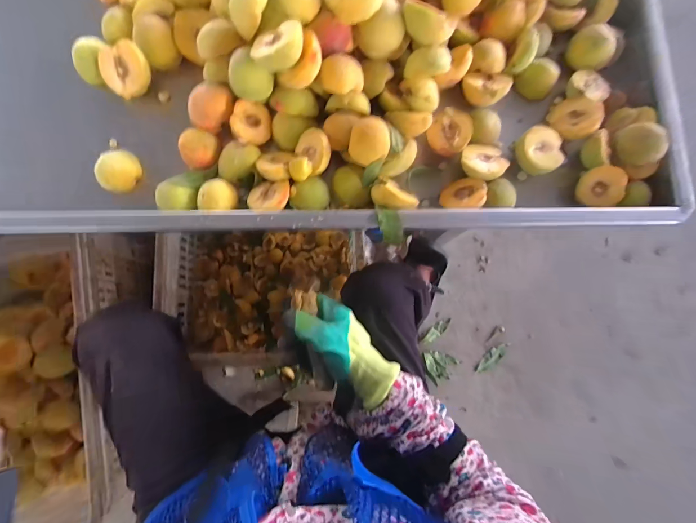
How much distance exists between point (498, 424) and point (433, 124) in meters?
0.78

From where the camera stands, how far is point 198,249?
70.5 cm

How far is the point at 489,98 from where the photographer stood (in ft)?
1.51

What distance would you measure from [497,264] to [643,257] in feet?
1.30

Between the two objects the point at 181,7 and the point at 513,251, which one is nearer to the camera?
the point at 181,7

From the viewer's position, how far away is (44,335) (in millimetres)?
655

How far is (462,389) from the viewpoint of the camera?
84.6 centimetres

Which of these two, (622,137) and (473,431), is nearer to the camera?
(622,137)

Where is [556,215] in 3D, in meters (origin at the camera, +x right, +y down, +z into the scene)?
(0.328, -0.072, 0.520)

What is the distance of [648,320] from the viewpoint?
0.89m

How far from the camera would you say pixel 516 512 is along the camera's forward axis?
0.31 metres

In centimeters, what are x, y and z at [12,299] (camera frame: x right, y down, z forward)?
(-74.0, 8.4, 72.8)

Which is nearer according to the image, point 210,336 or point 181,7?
point 181,7

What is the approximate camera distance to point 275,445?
40.0 centimetres

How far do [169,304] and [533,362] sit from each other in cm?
89.8

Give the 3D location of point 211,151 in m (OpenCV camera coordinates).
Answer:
(-0.187, -0.151, 0.451)

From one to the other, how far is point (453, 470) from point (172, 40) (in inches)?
25.31

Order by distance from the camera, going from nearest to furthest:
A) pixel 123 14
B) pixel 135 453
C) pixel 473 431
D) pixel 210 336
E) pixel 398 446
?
pixel 398 446 → pixel 135 453 → pixel 123 14 → pixel 210 336 → pixel 473 431

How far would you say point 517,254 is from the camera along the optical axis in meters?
0.90

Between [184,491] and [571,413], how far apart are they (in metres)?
0.96

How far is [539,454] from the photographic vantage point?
868 millimetres

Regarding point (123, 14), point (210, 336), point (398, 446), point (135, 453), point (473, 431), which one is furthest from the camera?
point (473, 431)

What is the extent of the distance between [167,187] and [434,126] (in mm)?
374
